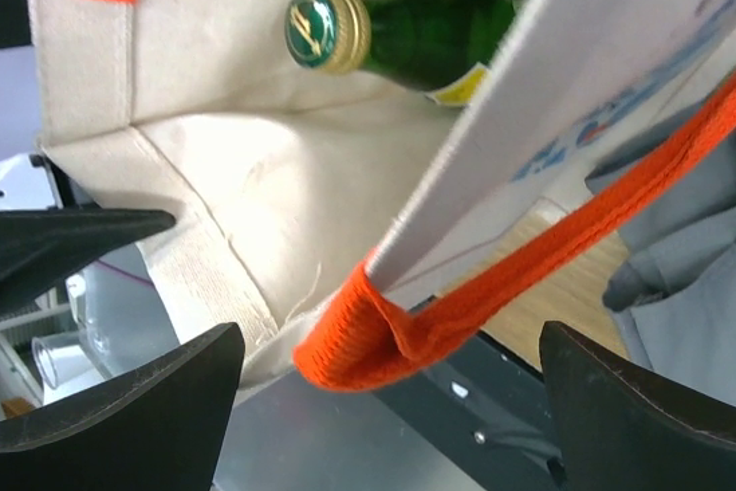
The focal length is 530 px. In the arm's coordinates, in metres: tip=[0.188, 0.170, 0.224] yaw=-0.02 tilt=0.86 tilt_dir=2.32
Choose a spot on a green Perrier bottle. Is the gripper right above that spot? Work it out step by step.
Green Perrier bottle: at (431, 34)
Going straight down, the gripper lands at: (628, 209)
Offset right in the image ≈ -0.042 m
Offset up in the image ≈ 0.087 m
Image right, in the arm's axes = (cos(yaw), sin(yaw)) = (cos(-0.02), sin(-0.02)) = (1.000, -0.020)
Image up, in the arm's axes = (-sin(yaw), cos(yaw)) = (0.020, 1.000)
Move = offset right × image right + offset up × image up = -0.042 × (1.000, -0.020) + 0.087 × (0.020, 1.000) = (-0.040, 0.088) m
Goal = tip + move = (0.188, 0.170) + (-0.040, 0.088) = (0.148, 0.258) m
Distance to move = √((-0.040)² + 0.088²) = 0.097 m
Lined up (within 0.02 m)? 0.097 ≥ 0.02, so no
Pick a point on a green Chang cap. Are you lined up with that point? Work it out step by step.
Green Chang cap: at (327, 20)
Going straight down, the gripper lands at: (628, 209)
Offset right in the image ≈ -0.046 m
Offset up in the image ≈ 0.087 m
Image right, in the arm's axes = (cos(yaw), sin(yaw)) = (cos(-0.02), sin(-0.02)) = (1.000, -0.020)
Image up, in the arm's axes = (-sin(yaw), cos(yaw)) = (0.020, 1.000)
Move = offset right × image right + offset up × image up = -0.046 × (1.000, -0.020) + 0.087 × (0.020, 1.000) = (-0.044, 0.088) m
Goal = tip + move = (0.188, 0.170) + (-0.044, 0.088) = (0.144, 0.258) m
Distance to move = √((-0.044)² + 0.088²) = 0.098 m
Lined up (within 0.02 m)? 0.098 ≥ 0.02, so no
